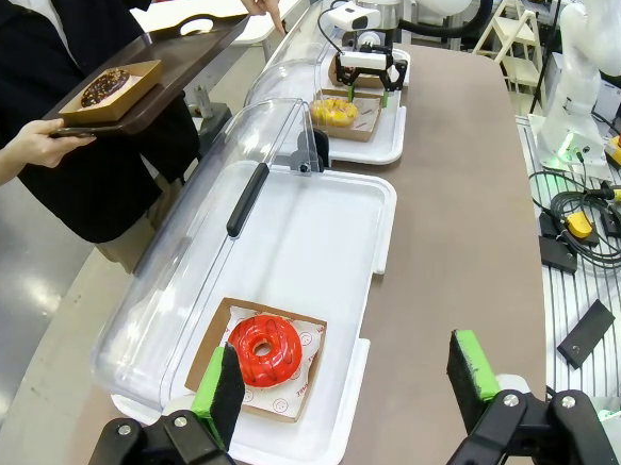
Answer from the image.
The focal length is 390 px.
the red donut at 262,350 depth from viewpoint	45.4cm.
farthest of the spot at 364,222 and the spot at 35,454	The spot at 35,454.
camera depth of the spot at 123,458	7.5cm.
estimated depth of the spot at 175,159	84.9cm.
